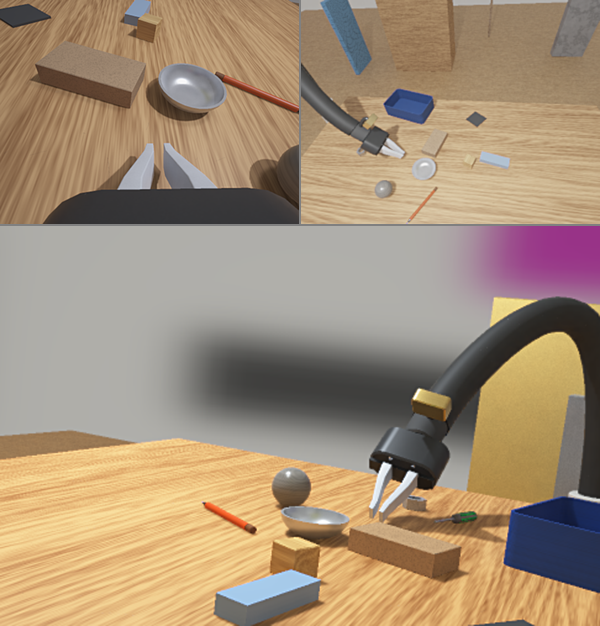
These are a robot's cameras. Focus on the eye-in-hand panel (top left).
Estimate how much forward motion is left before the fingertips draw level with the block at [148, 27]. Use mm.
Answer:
183 mm
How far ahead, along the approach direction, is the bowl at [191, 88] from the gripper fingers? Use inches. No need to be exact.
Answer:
4 in
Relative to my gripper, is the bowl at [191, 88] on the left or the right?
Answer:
right
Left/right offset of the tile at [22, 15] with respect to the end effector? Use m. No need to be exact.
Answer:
0.22 m to the left
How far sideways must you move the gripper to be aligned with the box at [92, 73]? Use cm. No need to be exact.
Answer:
7 cm to the left
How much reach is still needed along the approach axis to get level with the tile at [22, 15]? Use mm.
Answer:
195 mm
